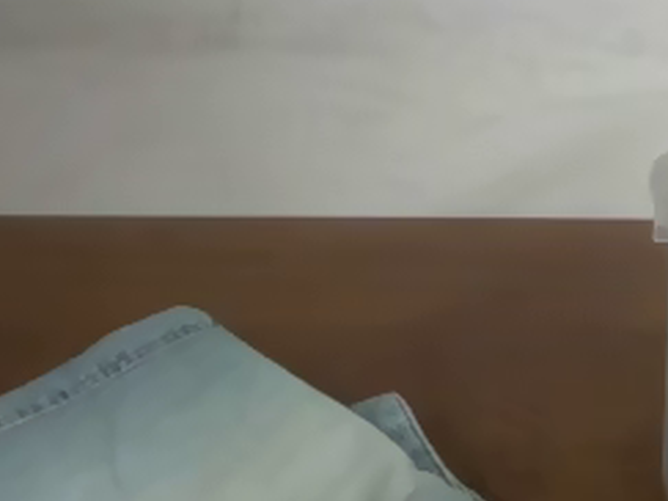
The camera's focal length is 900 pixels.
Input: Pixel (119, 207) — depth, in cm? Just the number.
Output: 64.8
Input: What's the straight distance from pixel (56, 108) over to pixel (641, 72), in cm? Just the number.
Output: 38.0
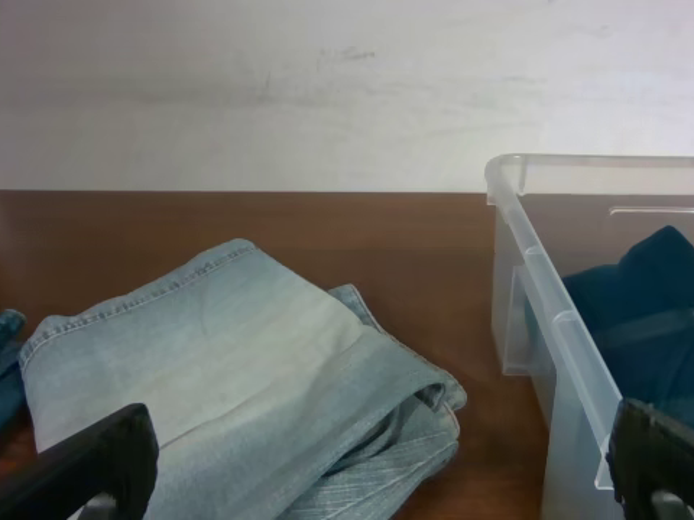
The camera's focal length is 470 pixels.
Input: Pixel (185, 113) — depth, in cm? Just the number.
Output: 58.6
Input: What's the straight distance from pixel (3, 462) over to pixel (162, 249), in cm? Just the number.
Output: 24.9
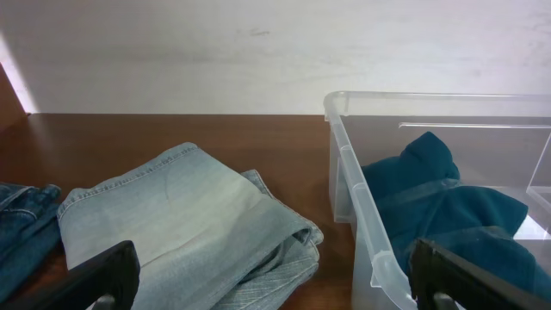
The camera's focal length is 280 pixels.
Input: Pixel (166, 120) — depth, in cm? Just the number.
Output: 58.5
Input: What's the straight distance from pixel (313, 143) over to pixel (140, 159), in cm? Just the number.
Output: 29.4
